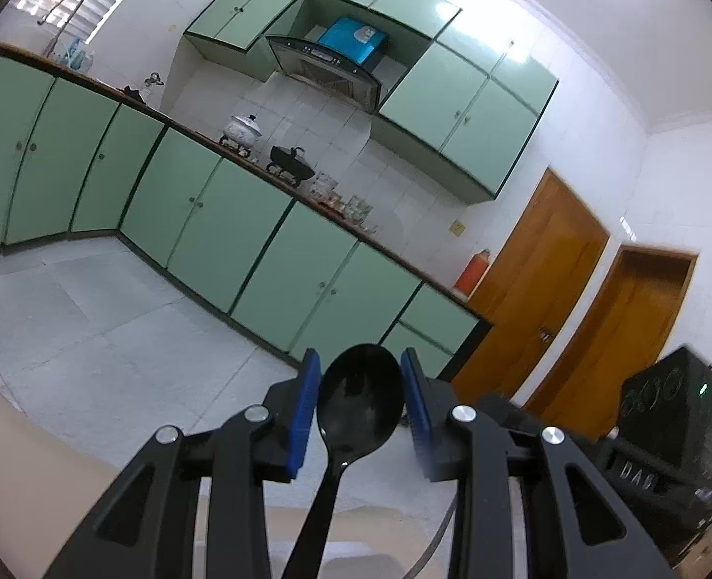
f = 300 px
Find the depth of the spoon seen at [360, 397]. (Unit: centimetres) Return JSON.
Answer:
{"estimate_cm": 9.9}
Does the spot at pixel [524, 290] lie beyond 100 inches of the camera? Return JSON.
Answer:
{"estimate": false}
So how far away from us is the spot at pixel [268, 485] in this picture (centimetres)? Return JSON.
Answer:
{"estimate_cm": 76.7}
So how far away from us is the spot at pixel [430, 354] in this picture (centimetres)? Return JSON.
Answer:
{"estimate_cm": 150.9}
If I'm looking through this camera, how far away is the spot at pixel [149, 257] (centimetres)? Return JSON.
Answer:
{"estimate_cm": 145.2}
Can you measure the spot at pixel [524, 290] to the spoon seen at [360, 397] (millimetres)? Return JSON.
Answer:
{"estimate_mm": 2263}
